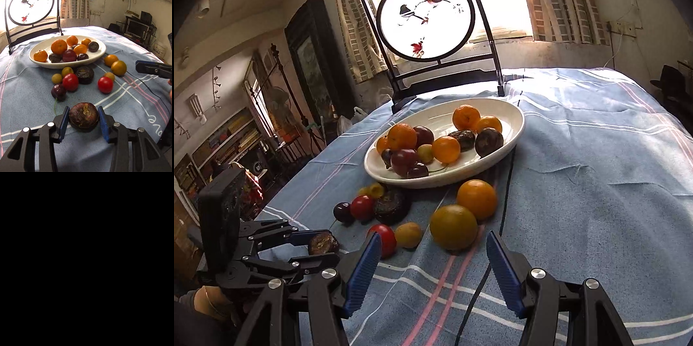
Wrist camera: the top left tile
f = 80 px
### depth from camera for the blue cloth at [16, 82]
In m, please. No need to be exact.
0.17

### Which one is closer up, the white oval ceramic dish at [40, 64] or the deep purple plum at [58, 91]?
deep purple plum

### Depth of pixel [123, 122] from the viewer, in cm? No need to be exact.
11

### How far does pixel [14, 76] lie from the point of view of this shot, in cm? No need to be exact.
18

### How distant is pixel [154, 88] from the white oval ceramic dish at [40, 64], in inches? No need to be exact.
12

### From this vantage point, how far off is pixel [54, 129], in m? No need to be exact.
0.07

